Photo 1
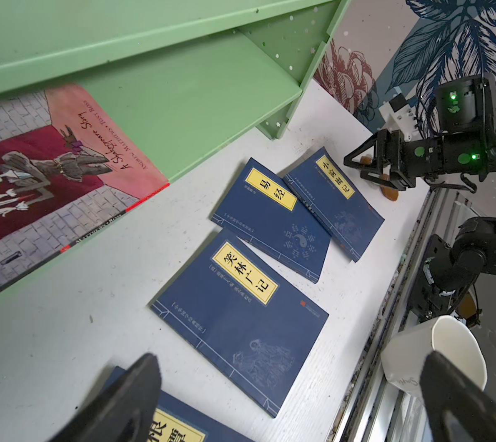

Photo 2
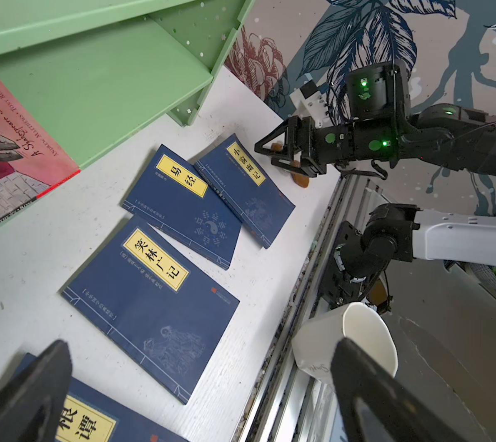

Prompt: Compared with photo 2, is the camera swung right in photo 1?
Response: No

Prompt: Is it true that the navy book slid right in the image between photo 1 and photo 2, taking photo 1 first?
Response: No

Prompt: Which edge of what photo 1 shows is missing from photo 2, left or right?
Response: Left

